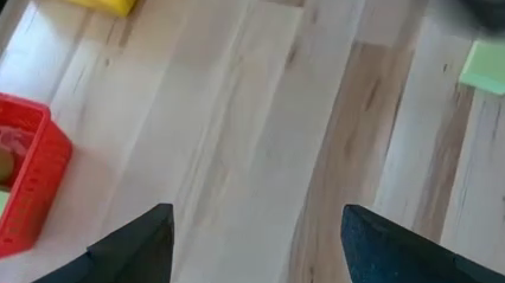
Query: In gripper-forward terms, how far away is the green block from the tips?
Result: 0.161 meters
Query: How far must I translate sideways so my jaws align with the green block?
Result: 0.165 meters to the right
Query: What's the image-vertical offset of the green block from the gripper's line in the wrist camera?
Result: 0.027 meters up
